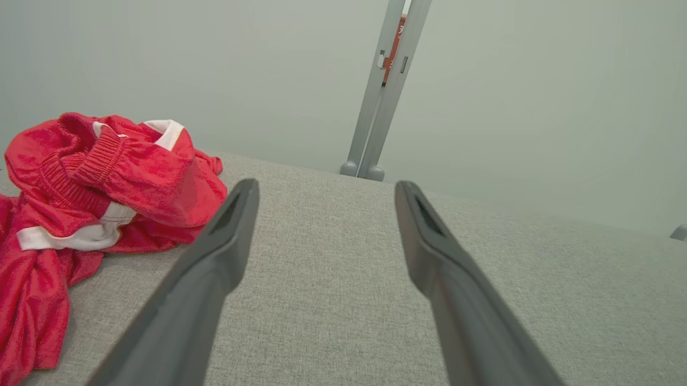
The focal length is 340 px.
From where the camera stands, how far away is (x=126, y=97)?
2.251ft

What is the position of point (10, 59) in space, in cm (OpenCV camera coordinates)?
(-69.5, -27.7, 61.5)

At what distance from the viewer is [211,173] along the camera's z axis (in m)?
0.339

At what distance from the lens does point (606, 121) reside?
0.810m

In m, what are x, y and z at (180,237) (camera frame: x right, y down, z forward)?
(-0.136, 0.038, 0.275)

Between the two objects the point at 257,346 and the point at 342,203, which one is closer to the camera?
the point at 257,346

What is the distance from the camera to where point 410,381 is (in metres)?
0.239

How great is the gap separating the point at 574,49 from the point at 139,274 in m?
0.872

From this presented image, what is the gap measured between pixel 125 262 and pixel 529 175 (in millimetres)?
892

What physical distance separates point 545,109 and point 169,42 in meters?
0.826

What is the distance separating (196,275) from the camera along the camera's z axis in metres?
0.070

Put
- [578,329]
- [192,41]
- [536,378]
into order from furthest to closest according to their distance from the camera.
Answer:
[192,41] > [578,329] > [536,378]

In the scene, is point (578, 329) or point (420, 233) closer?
point (420, 233)

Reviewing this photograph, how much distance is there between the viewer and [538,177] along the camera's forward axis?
0.880m

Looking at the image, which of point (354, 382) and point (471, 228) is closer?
point (354, 382)

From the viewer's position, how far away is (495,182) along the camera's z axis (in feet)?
2.881

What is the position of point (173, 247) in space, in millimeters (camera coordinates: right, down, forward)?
(-145, 47, 281)

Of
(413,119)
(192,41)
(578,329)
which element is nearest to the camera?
(578,329)

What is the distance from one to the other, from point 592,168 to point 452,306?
1.004 meters

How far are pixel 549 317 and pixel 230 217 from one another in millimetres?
332

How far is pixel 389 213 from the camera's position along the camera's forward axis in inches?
16.13

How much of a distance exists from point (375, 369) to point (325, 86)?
59.9 centimetres

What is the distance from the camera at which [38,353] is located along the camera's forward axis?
18.0 centimetres
